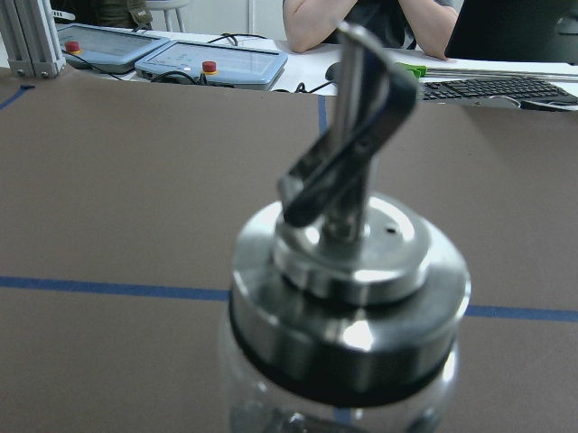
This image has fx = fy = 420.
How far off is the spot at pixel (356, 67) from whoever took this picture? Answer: The depth is 11.7 centimeters.
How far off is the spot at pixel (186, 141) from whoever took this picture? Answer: The depth is 47.8 centimeters.
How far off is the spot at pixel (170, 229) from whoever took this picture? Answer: The depth is 35.1 centimeters.
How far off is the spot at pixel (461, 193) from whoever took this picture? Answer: The depth is 42.7 centimeters.
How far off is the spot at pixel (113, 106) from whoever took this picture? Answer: The depth is 53.8 centimeters.
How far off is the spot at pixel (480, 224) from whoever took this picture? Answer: The depth is 38.7 centimeters.
